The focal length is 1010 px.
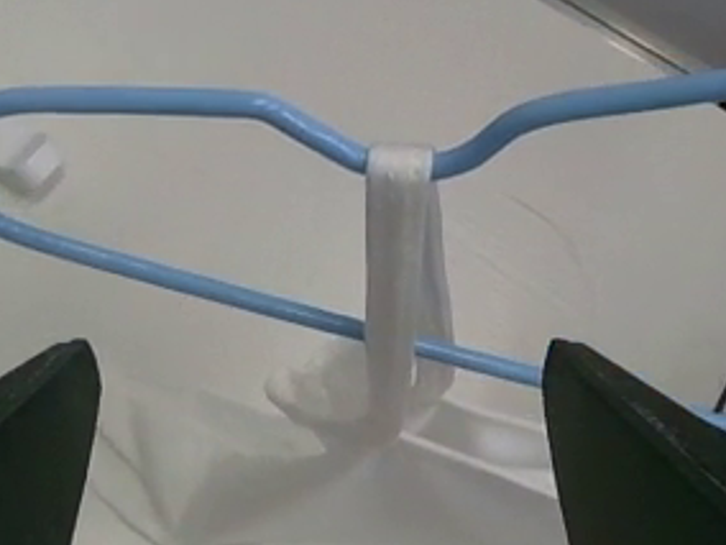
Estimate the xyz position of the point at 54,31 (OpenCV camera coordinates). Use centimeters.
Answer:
(-18.4, -14.3, 58.7)

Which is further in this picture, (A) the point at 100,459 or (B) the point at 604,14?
(B) the point at 604,14

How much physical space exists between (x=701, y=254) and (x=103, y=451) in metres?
0.357

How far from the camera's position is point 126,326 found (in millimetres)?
525

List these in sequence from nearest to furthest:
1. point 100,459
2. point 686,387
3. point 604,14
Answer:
point 100,459 < point 686,387 < point 604,14

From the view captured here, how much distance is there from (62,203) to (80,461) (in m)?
0.430

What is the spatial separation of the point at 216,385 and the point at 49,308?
0.318 ft

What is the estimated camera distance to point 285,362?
532 mm

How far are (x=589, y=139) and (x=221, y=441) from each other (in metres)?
0.287

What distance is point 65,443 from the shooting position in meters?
0.132

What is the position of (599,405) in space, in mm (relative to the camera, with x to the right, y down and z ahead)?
(28, 16, 122)

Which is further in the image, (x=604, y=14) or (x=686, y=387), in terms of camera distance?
(x=604, y=14)

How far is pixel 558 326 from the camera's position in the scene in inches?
22.20

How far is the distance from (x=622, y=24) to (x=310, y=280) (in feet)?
1.007

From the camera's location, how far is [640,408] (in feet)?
0.378

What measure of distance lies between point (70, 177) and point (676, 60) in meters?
0.407

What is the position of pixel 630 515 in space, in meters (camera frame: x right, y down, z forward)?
(0.029, 0.026, 0.110)

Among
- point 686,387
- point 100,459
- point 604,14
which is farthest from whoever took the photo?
point 604,14

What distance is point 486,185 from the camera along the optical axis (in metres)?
0.591

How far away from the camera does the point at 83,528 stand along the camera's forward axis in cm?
48.4

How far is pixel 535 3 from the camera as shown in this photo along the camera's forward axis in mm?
648

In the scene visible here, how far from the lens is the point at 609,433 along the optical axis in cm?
11.8

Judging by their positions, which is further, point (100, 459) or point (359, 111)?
point (359, 111)
